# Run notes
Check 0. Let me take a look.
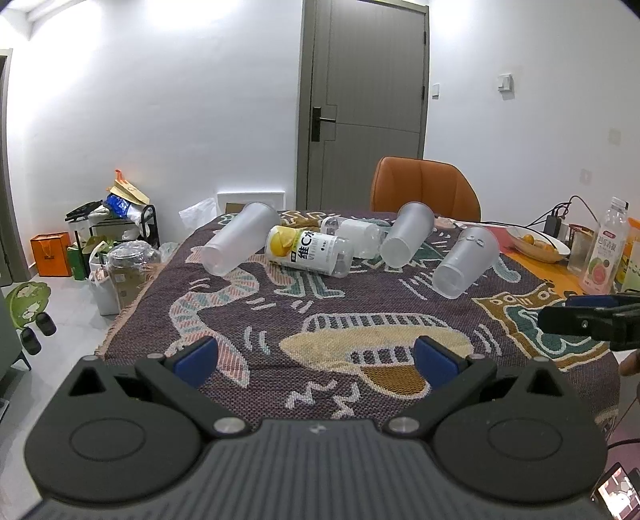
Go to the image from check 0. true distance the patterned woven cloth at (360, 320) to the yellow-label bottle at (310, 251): 5.1 inches.
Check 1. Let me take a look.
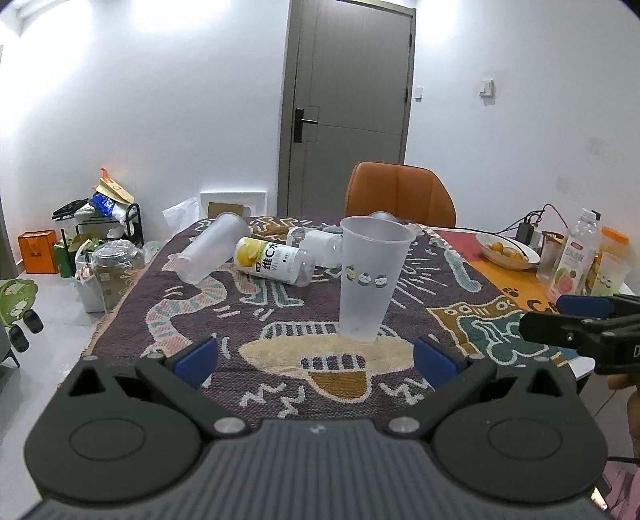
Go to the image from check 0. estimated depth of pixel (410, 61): 62.7 inches.
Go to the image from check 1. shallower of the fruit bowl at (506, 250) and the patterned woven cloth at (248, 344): The patterned woven cloth.
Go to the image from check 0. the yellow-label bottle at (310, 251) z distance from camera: 16.8 inches.
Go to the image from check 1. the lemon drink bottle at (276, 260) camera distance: 18.1 inches.
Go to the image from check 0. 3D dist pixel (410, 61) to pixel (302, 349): 81.9 inches.
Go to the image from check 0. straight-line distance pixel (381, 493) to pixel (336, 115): 77.3 inches.
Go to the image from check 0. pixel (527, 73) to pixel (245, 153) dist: 64.8 inches.
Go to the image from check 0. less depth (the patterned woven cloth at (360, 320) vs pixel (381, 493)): Pixel (381, 493).
